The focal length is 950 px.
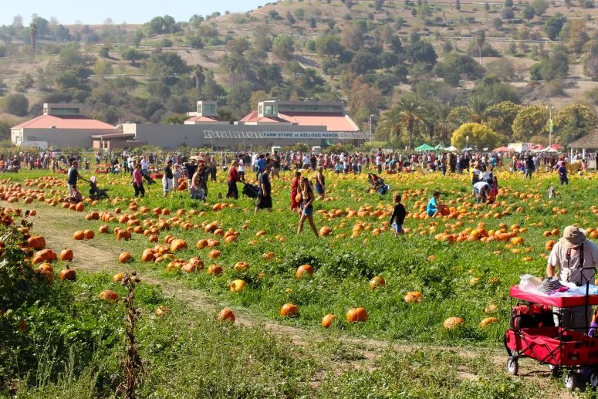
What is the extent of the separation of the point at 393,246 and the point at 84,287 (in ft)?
21.0

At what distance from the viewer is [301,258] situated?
1515 cm

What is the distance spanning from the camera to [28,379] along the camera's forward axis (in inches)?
336

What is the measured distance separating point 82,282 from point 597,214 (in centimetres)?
1481

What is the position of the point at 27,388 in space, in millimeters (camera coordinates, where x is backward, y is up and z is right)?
(-7998, -1590, -2284)

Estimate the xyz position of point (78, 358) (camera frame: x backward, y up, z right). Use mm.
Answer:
(-8867, -1483, -2059)

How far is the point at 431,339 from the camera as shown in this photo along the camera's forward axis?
36.0ft

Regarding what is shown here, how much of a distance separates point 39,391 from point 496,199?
22387mm

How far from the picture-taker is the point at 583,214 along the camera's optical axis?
23.8 metres

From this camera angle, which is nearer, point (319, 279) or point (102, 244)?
point (319, 279)

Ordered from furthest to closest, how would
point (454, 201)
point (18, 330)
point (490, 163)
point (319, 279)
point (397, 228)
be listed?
point (490, 163) → point (454, 201) → point (397, 228) → point (319, 279) → point (18, 330)

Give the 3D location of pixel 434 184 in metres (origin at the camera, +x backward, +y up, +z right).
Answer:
(-34.20, 0.53, 4.88)

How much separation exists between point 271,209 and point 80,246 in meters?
6.70

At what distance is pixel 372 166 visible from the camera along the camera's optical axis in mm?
57666

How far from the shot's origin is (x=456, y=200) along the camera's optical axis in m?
28.8

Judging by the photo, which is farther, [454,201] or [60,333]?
[454,201]

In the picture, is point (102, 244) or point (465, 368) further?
point (102, 244)

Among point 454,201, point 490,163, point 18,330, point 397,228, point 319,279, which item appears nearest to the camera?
point 18,330

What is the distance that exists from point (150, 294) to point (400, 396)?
5.38 m

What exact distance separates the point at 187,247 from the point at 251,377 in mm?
9159

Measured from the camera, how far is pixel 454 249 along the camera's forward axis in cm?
1717

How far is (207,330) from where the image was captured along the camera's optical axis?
34.1ft

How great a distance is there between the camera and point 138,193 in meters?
31.0
